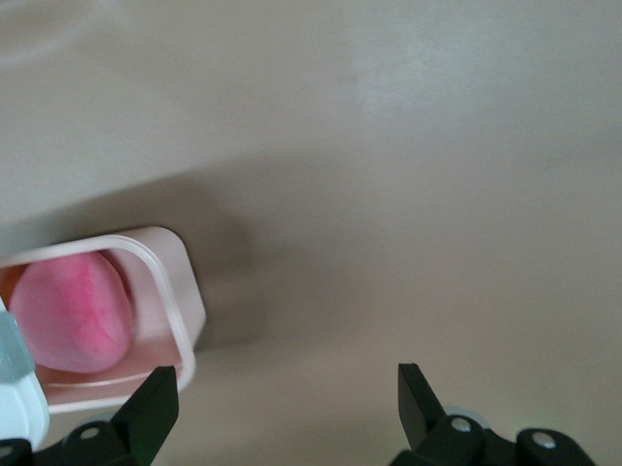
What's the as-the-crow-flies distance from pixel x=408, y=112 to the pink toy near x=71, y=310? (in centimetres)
52.7
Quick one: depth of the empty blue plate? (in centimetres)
Not found.
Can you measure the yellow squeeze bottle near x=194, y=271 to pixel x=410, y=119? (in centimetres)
Not in the image.
